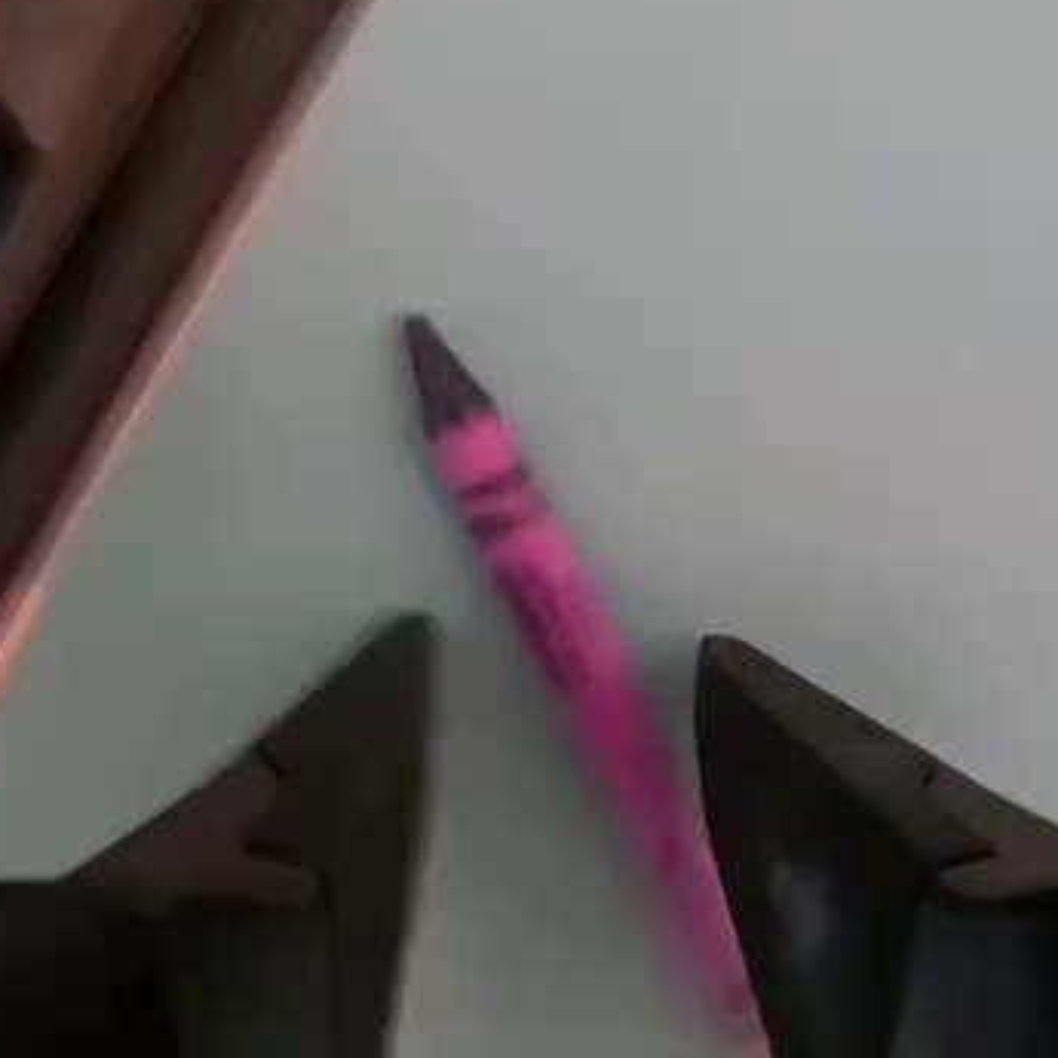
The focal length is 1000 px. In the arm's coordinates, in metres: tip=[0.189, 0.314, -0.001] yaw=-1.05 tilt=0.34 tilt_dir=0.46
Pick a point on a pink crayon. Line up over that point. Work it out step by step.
Pink crayon: at (510, 538)
Going straight down, the gripper lands at: (549, 678)
Gap right in the image ~ -0.004 m
Gap up in the image ~ 0.015 m
Image right, in the arm's axes = (cos(yaw), sin(yaw)) = (cos(-1.05), sin(-1.05)) = (0.498, -0.867)
Image up, in the arm's axes = (-sin(yaw), cos(yaw)) = (0.867, 0.498)
Move = gap right * image right + gap up * image up = -0.004 * (0.498, -0.867) + 0.015 * (0.867, 0.498) = (0.011, 0.011) m
Goal = tip + move = (0.189, 0.314) + (0.011, 0.011) = (0.200, 0.325) m
Length of the move = sqrt(0.011**2 + 0.011**2) = 0.016 m
Lined up already (within 0.02 m)? 0.016 < 0.02, so yes
